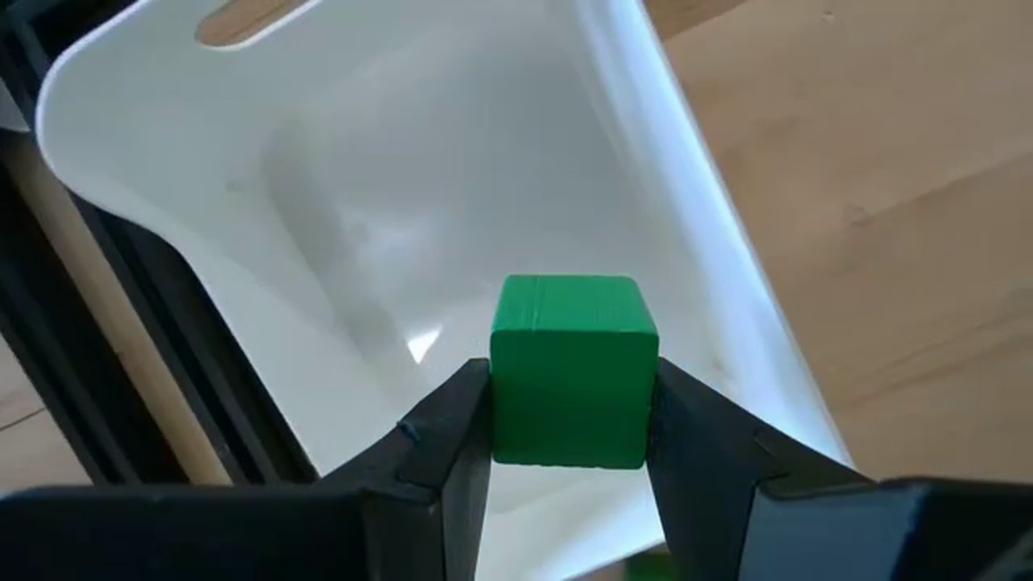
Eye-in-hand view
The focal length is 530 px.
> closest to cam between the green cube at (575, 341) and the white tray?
the green cube
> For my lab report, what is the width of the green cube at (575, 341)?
roughly 0.029 m
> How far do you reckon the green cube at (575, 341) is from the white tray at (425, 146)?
roughly 0.129 m
